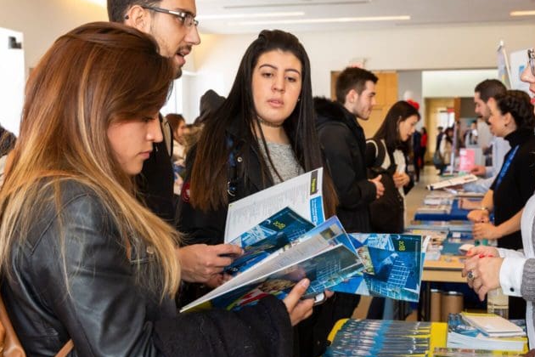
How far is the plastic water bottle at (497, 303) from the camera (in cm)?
318.4
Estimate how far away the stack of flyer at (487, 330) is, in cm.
189.8
